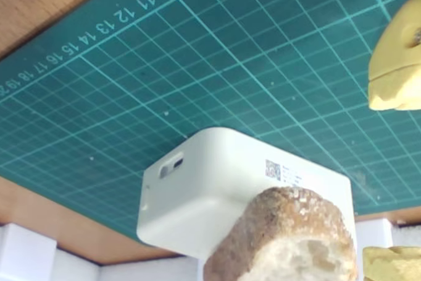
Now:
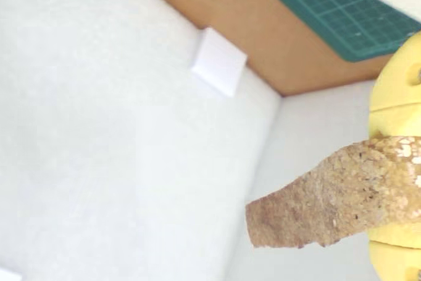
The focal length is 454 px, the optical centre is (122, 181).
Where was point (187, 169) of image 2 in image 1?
out of view
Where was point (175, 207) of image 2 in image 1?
out of view
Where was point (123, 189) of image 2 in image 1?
out of view
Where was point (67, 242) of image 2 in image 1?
out of view
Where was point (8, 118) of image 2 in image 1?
out of view
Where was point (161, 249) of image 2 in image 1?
out of view
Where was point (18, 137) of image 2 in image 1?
out of view
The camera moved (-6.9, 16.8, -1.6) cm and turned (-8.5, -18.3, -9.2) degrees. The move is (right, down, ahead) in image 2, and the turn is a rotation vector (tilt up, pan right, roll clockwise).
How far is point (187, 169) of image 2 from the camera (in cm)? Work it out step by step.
Same point in image 1: out of view, so can't triangulate
Estimated depth: about 63.5 cm
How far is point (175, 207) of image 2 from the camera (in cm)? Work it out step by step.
Same point in image 1: out of view, so can't triangulate
Estimated depth: about 62.4 cm
